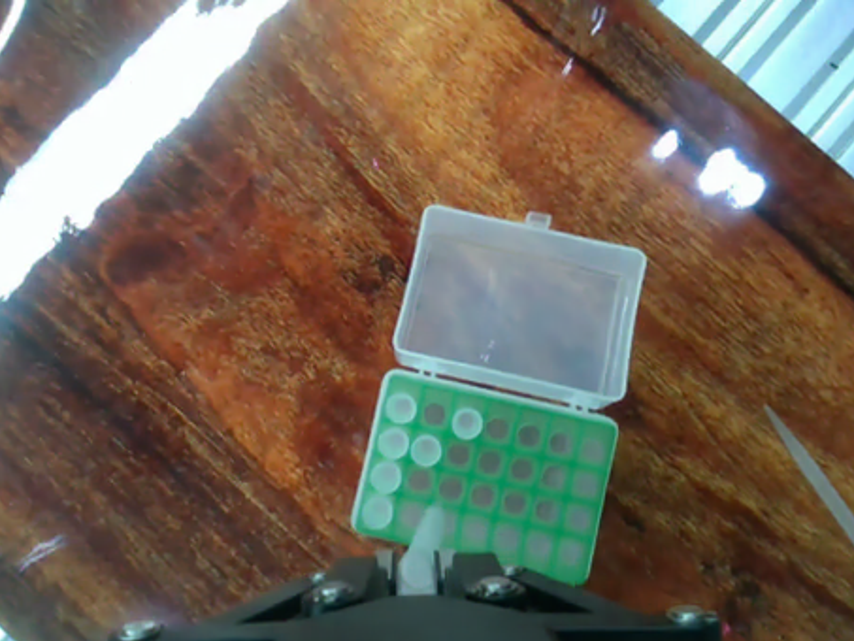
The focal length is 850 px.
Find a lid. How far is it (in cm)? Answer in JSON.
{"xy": [523, 293], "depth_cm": 52.5}
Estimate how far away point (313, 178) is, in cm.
58.1
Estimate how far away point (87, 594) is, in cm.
57.2
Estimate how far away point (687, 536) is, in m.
0.57
